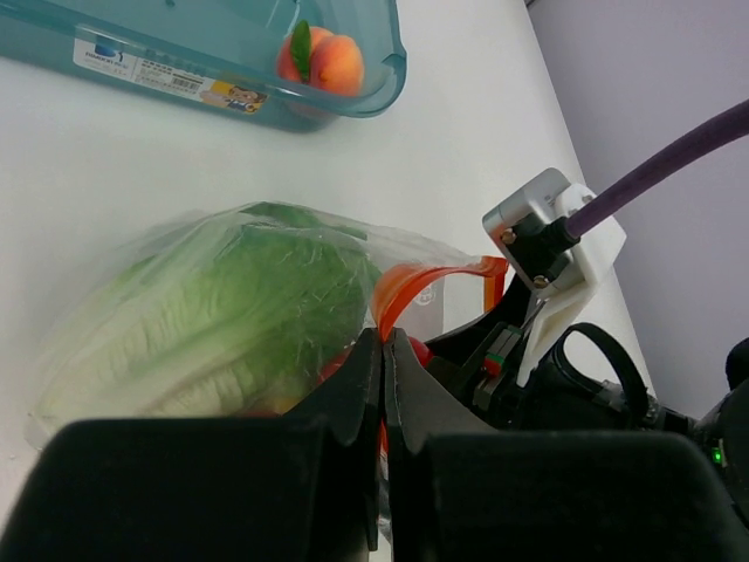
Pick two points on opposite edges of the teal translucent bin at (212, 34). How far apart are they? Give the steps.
Real span ~ 27.0 cm
Edges: (45, 65), (405, 65)
Span in pixels = 405 - 45 = 360 px
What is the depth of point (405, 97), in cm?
51.5
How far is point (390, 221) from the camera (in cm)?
45.0
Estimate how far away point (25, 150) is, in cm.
29.4
